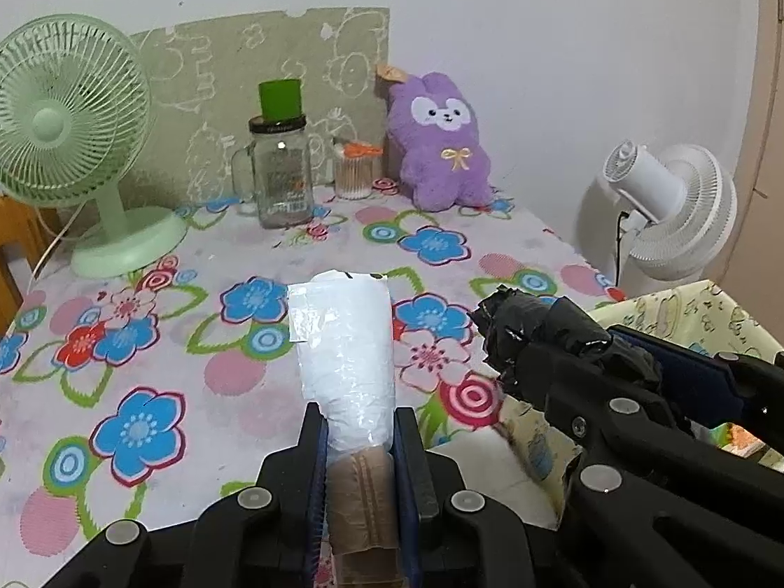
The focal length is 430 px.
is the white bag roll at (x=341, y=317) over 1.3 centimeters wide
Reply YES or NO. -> YES
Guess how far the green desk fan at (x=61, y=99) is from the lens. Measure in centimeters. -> About 31.1 centimeters
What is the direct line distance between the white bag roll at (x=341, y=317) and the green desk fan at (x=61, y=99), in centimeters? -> About 39.7 centimeters
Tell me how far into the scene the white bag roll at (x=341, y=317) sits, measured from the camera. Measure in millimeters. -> About 120 millimeters
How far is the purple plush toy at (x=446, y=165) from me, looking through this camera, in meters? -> About 0.558 meters
